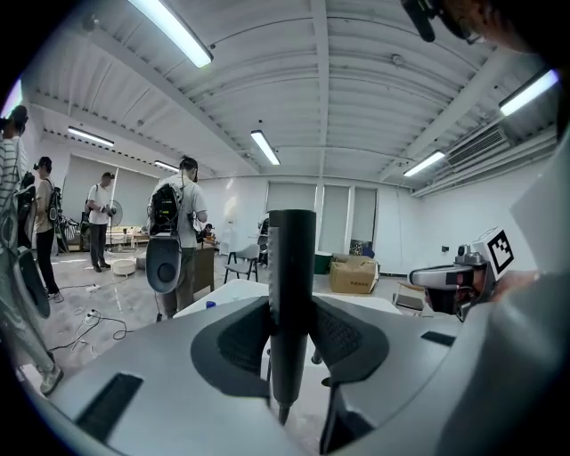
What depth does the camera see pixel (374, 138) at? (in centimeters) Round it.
188

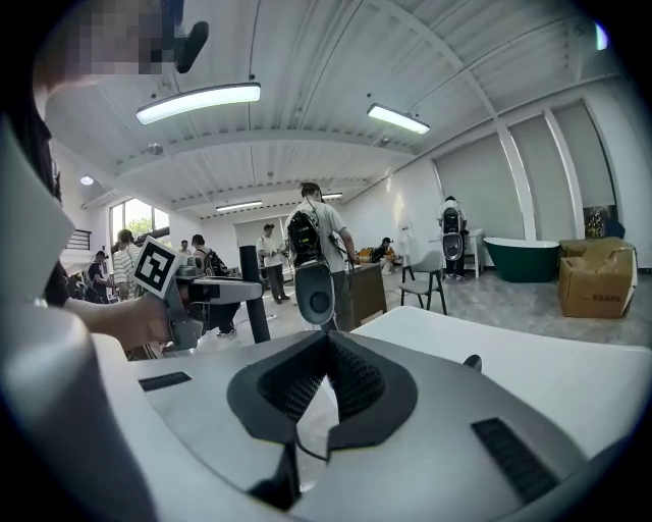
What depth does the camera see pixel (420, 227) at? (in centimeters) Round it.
333

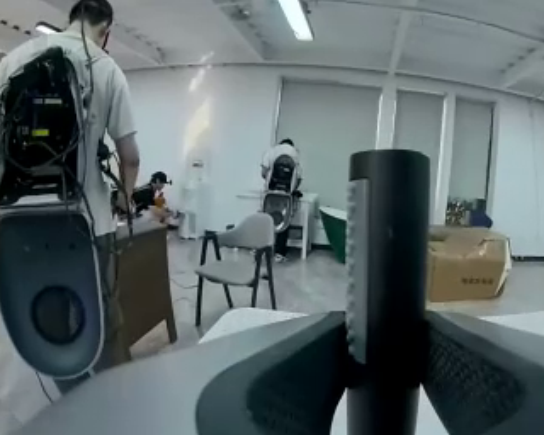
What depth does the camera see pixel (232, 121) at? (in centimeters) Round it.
374

